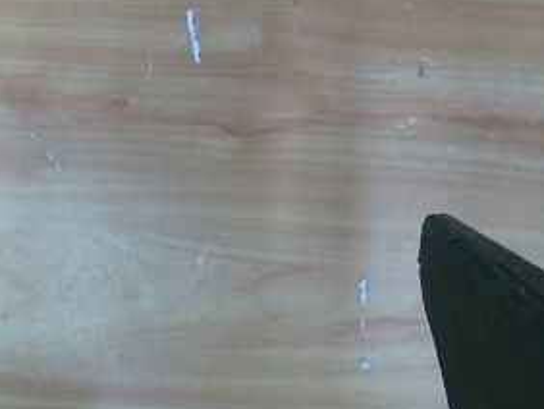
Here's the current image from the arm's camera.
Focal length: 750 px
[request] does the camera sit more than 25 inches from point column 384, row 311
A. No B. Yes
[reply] A
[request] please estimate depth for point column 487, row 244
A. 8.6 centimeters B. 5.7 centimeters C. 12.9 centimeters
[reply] C
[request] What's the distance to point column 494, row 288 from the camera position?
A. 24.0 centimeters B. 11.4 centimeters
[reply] B
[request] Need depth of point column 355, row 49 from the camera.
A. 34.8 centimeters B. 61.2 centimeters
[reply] A
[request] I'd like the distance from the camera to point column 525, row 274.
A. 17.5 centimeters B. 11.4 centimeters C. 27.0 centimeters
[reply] B
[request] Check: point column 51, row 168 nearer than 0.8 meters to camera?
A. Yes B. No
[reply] A
